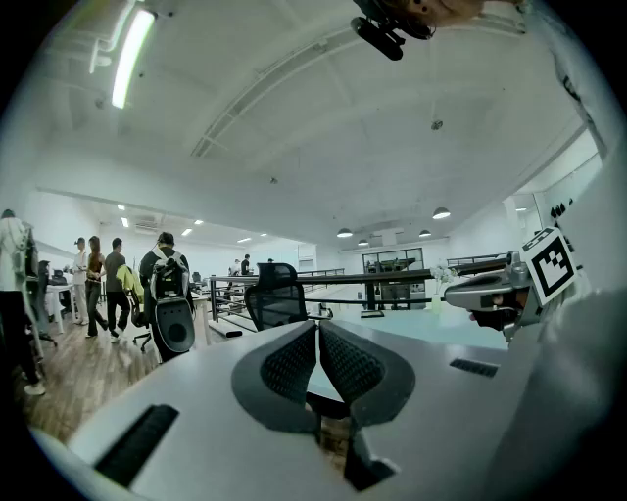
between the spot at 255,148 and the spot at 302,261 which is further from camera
the spot at 302,261
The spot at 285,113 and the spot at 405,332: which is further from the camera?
the spot at 285,113
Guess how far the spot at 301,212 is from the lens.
13.4 ft
